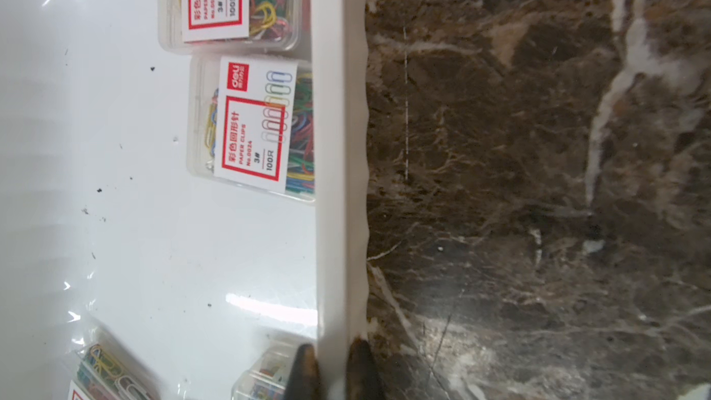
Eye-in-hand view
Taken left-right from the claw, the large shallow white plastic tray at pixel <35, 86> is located 17.2cm to the left.
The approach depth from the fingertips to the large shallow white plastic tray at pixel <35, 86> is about 13.2cm.
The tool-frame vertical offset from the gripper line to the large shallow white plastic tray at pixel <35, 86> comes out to 3.9cm up.
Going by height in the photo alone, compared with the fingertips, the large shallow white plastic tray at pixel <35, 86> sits higher.
